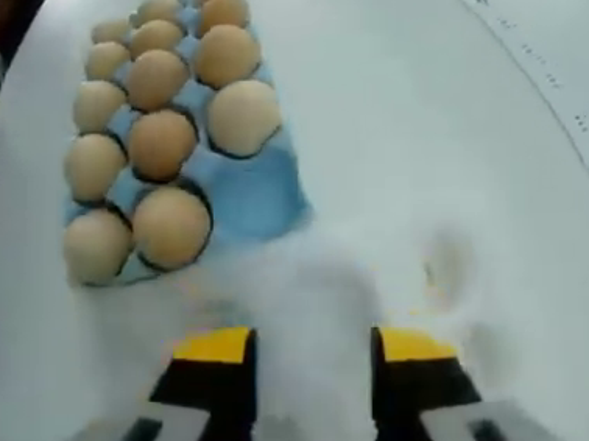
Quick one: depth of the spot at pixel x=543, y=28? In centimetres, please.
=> Roughly 15.5 cm from the viewpoint.
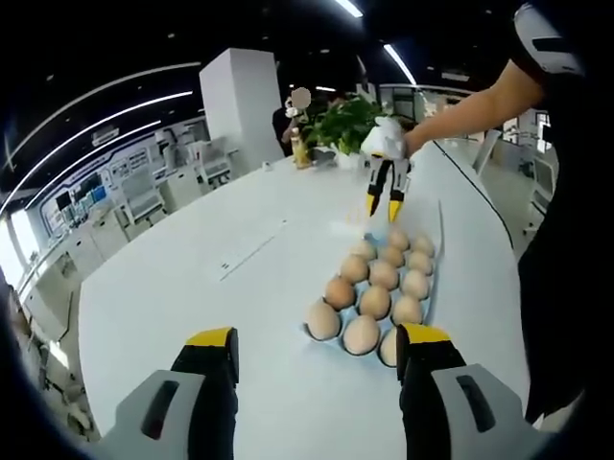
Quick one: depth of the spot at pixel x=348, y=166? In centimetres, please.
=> Roughly 85.8 cm from the viewpoint.
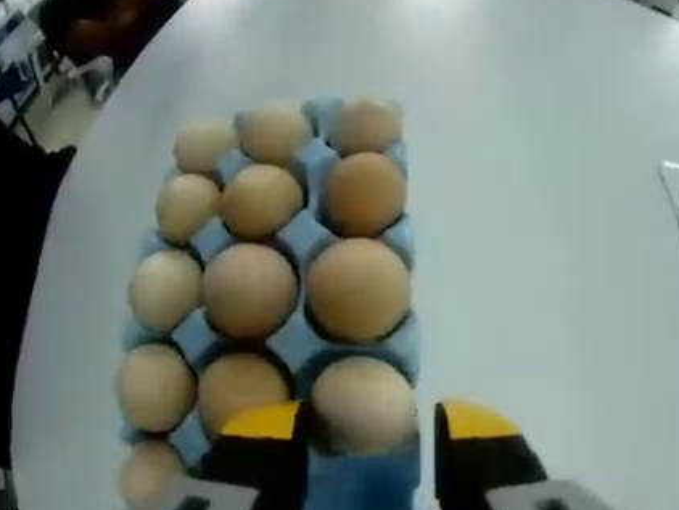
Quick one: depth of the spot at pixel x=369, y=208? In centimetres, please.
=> Roughly 14.4 cm from the viewpoint.
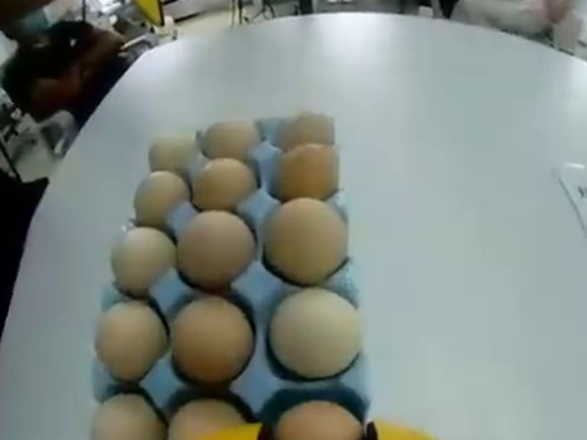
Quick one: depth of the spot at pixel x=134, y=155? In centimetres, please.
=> Roughly 28.9 cm from the viewpoint.
